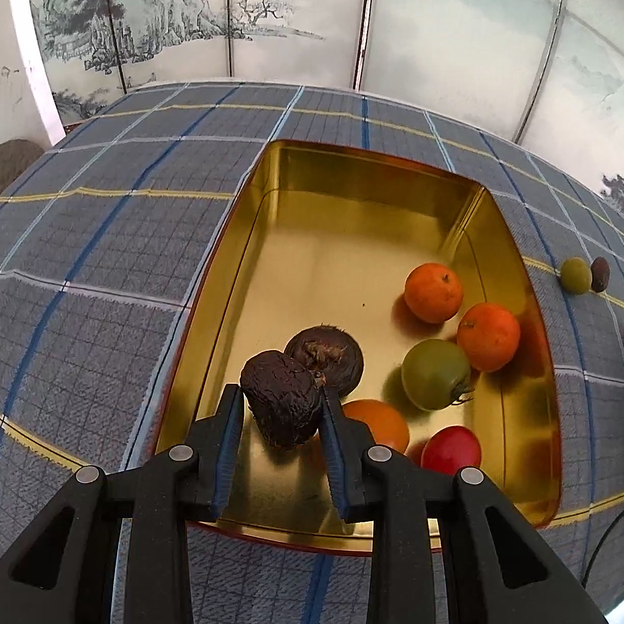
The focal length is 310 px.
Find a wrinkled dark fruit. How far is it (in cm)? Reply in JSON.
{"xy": [281, 389], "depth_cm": 11.4}
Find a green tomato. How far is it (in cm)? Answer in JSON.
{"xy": [436, 371], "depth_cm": 13.2}
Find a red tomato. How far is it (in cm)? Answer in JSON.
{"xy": [453, 449], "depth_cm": 11.4}
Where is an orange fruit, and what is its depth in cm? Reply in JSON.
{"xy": [433, 292], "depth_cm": 16.1}
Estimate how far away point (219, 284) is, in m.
0.153
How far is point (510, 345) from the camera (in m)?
0.135
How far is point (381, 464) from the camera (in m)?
0.071
